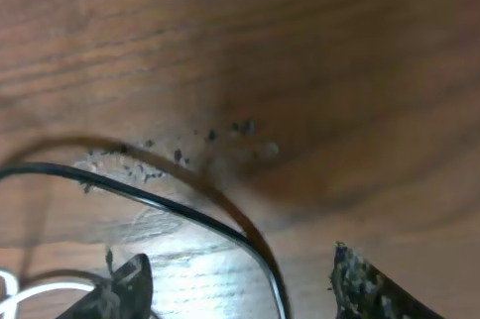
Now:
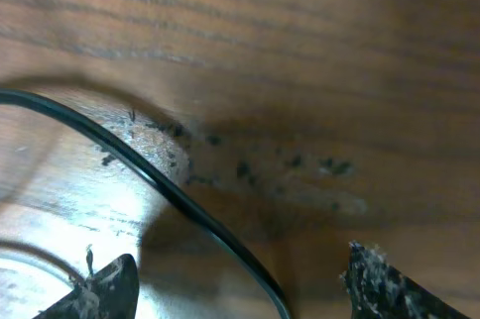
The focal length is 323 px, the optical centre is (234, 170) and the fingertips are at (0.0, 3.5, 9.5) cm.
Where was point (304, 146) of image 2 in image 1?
[213, 122]
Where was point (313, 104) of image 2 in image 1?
[205, 90]
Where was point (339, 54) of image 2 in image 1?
[206, 48]
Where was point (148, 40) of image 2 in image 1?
[78, 96]
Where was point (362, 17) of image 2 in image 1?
[207, 15]
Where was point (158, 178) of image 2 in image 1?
[124, 188]
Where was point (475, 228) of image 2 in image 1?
[366, 129]
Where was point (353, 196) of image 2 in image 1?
[265, 143]
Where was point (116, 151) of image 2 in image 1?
[90, 180]
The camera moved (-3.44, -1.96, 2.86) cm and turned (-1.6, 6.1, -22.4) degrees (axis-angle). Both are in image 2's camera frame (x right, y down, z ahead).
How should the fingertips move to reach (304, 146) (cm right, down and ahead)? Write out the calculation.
Same point in image 1: (213, 122)
Lens distortion: small
Without the rotation = (213, 122) rotated by (1.6, -6.1, 22.4) degrees = (201, 101)
Shift in x = 201 − 304 = -103 px
Pixels from centre = 201 − 234 = -33 px
Depth = (focal length × move right − pixels from centre × move ahead) / shift = (323 × (-3.44) − (-33) × 2.86) / (-103) = (-1111.12 − (-94.38)) / (-103) = -1016.74 / (-103) = 9.9 cm
Right of the camera = (x − centre x) × depth / focal length = (304 − 234) × 9.9 / 323 = 2.1 cm
Down from the camera = (y − centre y) × depth / focal length = (146 − 170) × 9.9 / 323 = -0.7 cm
Offset = (right, down, depth) − fingertips = (2.1, -0.7, 9.9) − (0.0, 3.5, 9.5) = (2.1, -4.2, 0.4) cm
Is that point where the fingertips would close? no
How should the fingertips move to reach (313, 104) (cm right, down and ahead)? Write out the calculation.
Same point in image 1: (205, 90)
Lens distortion: small
Without the rotation = (205, 90) rotated by (1.6, -6.1, 22.4) degrees = (206, 68)
Shift in x = 206 − 313 = -107 px
Pixels from centre = 206 − 234 = -28 px
Depth = (focal length × move right − pixels from centre × move ahead) / shift = (323 × (-3.44) − (-28) × 2.86) / (-107) = (-1111.12 − (-80.08)) / (-107) = -1031.04 / (-107) = 9.6 cm
Right of the camera = (x − centre x) × depth / focal length = (313 − 234) × 9.6 / 323 = 2.3 cm
Down from the camera = (y − centre y) × depth / focal length = (104 − 170) × 9.6 / 323 = -2.0 cm
Offset = (right, down, depth) − fingertips = (2.3, -2.0, 9.6) − (0.0, 3.5, 9.5) = (2.3, -5.5, 0.1) cm
Is that point where the fingertips would close? no
